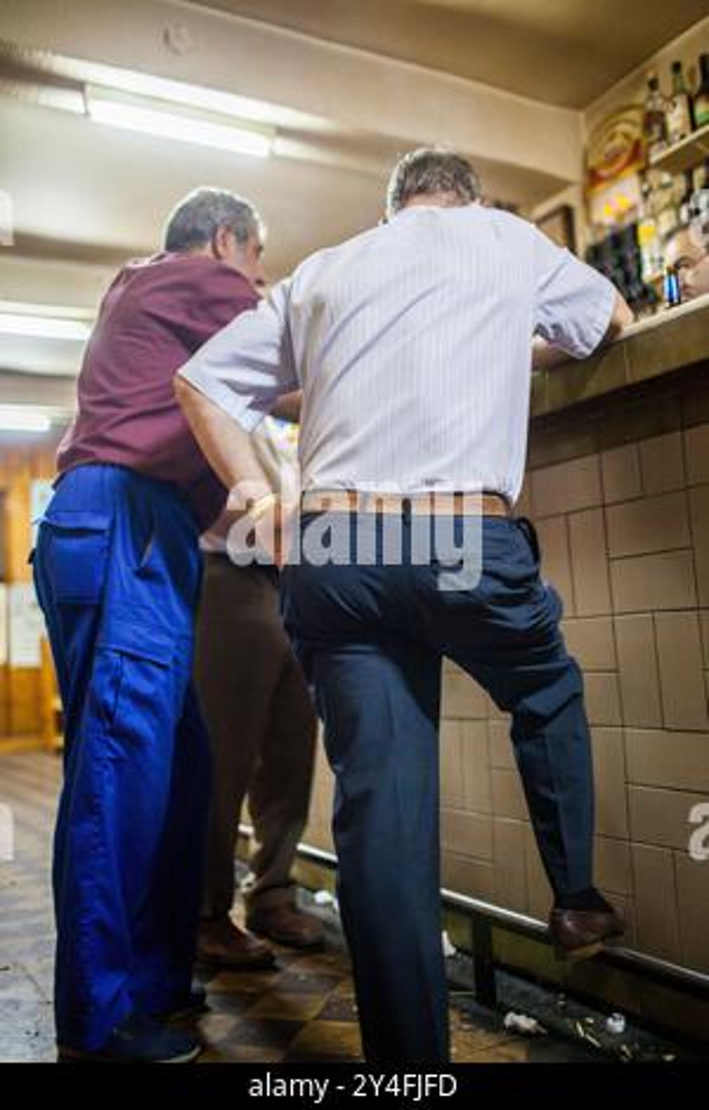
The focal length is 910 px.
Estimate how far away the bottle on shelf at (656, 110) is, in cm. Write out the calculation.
Endpoints: (651, 75), (657, 152)
Real span ~ 31.4 cm
Apparent span = sqrt((657 - 651)**2 + (152 - 75)**2) = 77 px
Distance = focal length * real span / apparent span = 910 * 31.4 / 77 = 371.1 cm
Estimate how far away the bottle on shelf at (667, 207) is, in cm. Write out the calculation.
Endpoints: (669, 174), (662, 240)
Real span ~ 26.5 cm
Apparent span = sqrt((669 - 662)**2 + (240 - 174)**2) = 66 px
Distance = focal length * real span / apparent span = 910 * 26.5 / 66 = 365.4 cm
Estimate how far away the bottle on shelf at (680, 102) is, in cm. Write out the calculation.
Endpoints: (675, 61), (680, 141)
Real span ~ 30.5 cm
Apparent span = sqrt((680 - 675)**2 + (141 - 61)**2) = 80 px
Distance = focal length * real span / apparent span = 910 * 30.5 / 80 = 346.9 cm
